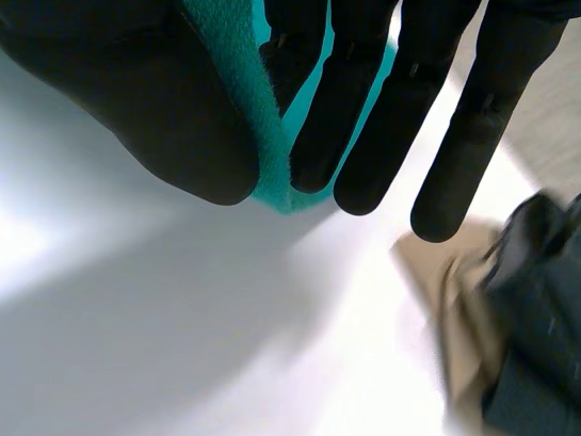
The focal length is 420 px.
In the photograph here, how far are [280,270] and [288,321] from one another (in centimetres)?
2.8

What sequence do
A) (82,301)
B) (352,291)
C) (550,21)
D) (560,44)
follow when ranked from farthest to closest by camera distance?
(560,44), (352,291), (82,301), (550,21)

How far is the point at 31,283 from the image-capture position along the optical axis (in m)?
0.158

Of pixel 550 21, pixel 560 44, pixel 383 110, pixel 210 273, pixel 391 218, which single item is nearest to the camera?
pixel 550 21

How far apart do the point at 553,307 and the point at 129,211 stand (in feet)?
0.657

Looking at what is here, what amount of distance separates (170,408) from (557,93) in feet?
1.956

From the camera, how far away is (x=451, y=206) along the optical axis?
0.378 ft

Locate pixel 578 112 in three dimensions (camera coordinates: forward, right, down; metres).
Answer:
(0.532, 0.374, -0.137)

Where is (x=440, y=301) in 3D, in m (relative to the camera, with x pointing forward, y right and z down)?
(0.265, 0.097, 0.053)

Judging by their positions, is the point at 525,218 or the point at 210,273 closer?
the point at 210,273

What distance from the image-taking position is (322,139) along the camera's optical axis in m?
0.129

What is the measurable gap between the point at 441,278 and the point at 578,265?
0.084 metres

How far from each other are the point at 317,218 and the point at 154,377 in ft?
0.442

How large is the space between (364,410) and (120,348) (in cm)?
12.2

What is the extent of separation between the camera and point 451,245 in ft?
0.909

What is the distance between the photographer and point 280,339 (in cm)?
20.3

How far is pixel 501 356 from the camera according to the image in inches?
9.30

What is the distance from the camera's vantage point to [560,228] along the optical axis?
27.8 cm

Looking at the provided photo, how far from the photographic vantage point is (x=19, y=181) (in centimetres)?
17.3

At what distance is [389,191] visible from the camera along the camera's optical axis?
0.328m

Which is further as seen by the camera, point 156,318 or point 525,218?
point 525,218

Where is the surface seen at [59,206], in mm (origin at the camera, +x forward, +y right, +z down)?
(176, -96, -5)

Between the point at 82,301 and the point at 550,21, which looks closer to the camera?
the point at 550,21
